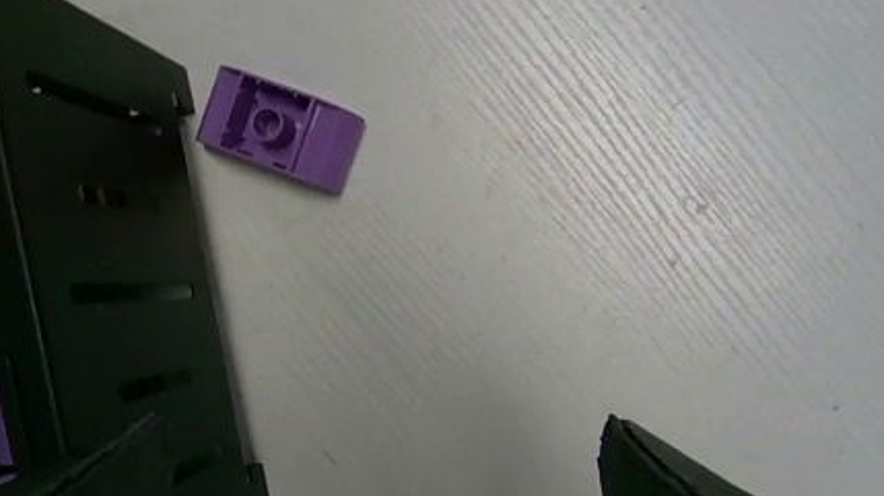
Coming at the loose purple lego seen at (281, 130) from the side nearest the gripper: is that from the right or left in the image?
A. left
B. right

B.

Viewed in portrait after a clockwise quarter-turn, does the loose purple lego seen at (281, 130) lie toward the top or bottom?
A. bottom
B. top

B.

